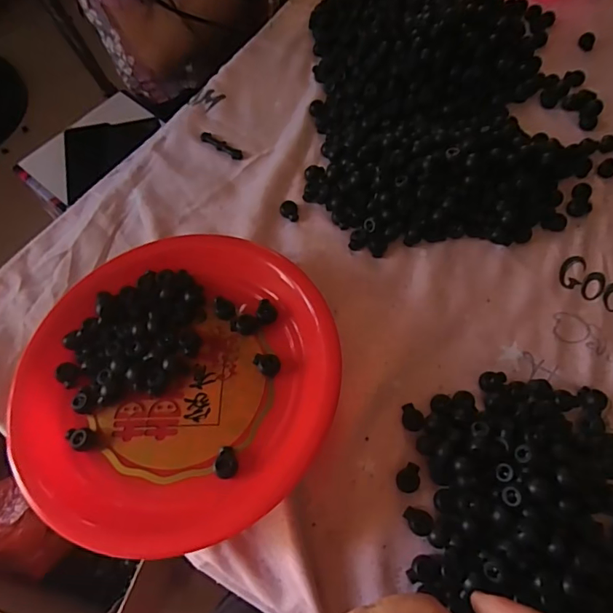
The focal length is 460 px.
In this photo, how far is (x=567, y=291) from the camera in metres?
0.433

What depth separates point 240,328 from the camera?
0.393 m

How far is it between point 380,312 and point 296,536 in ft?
0.663

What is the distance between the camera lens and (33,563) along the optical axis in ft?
2.338

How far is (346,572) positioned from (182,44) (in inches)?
25.56

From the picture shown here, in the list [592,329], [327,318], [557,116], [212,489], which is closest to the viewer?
[212,489]

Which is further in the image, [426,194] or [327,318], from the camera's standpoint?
[426,194]

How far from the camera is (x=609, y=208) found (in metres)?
0.470

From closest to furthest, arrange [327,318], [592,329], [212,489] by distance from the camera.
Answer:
1. [212,489]
2. [327,318]
3. [592,329]

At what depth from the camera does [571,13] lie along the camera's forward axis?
58.7 cm

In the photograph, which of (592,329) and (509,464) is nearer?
(509,464)

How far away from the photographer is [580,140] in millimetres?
498

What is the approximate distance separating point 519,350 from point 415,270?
0.118m

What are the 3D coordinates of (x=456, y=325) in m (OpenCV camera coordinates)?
(0.138, 0.018, 0.423)

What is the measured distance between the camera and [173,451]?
356 mm

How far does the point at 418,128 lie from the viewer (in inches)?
19.07

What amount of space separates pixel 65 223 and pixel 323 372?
32.1 centimetres

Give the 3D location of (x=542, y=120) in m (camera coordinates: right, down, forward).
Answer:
(0.266, -0.210, 0.518)

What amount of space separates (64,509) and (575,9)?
0.783 m

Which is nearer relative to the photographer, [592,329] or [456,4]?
[592,329]

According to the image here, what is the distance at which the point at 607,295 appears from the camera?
1.420 ft

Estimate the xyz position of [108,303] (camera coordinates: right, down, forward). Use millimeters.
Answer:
(-176, -2, 410)

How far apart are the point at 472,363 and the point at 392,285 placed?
101mm
